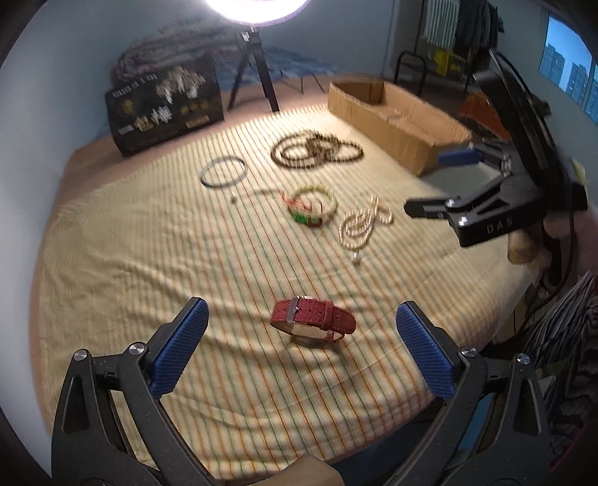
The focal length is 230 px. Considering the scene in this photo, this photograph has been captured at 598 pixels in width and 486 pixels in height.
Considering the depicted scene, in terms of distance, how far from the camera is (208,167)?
1.053 ft

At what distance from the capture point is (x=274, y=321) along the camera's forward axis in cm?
16.4

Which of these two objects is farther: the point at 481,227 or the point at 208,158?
the point at 208,158

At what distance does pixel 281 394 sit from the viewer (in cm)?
15.7

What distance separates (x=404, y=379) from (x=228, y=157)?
0.366 m

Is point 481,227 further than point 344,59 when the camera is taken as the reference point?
No

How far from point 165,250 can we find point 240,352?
0.143 meters

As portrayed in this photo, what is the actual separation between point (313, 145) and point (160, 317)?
12.51 inches

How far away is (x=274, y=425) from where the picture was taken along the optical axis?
0.139 metres

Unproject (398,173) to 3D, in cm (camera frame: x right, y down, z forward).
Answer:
(14.9, -9.6, 31.9)

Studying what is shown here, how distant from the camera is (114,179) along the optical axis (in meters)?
0.314

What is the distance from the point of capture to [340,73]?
72.0 cm

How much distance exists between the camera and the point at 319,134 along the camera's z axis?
360 mm

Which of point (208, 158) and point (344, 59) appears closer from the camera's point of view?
point (208, 158)

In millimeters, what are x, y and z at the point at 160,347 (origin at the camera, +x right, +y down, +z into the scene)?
(-52, 41, 68)

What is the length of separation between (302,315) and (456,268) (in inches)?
7.84

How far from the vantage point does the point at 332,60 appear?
5.055ft

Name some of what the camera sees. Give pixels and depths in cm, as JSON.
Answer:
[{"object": "pearls", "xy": [361, 224], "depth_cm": 26.0}, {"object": "red-strapped watch", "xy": [312, 320], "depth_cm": 14.7}]
